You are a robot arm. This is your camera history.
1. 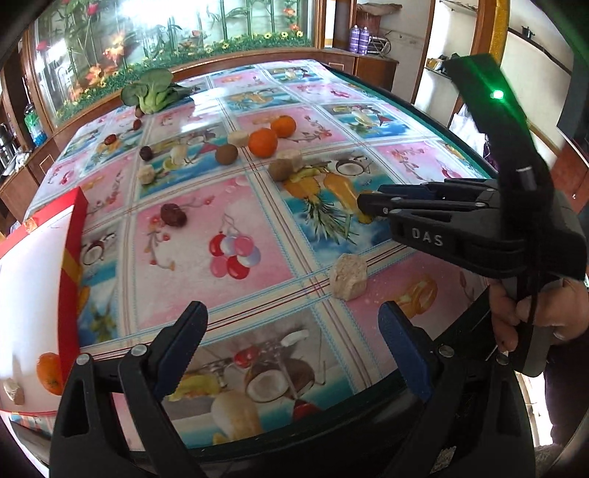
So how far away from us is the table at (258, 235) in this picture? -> 0.177 m.
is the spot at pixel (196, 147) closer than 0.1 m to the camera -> No.
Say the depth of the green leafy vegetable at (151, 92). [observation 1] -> 0.323 m.
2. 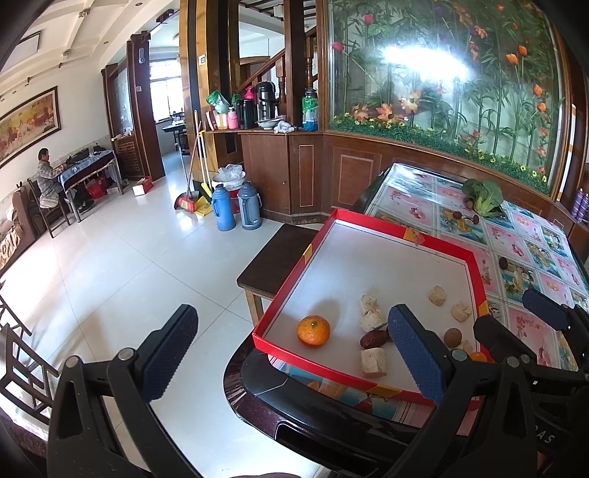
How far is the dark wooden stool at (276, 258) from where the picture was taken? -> 0.749 m.
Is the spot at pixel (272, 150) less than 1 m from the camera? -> No.
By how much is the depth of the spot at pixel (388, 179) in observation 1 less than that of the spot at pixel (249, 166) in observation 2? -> 1.444 m.
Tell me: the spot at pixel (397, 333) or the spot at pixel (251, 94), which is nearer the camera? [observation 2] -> The spot at pixel (397, 333).
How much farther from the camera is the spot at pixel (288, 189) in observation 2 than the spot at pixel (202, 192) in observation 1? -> 1.399 m.
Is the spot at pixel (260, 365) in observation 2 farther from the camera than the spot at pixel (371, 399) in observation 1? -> Yes.
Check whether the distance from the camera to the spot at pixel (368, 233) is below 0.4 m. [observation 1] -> Yes.
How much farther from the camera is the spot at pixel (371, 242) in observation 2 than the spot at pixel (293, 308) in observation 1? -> 0.203 m.
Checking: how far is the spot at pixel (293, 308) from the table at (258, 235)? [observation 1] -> 0.065 m.
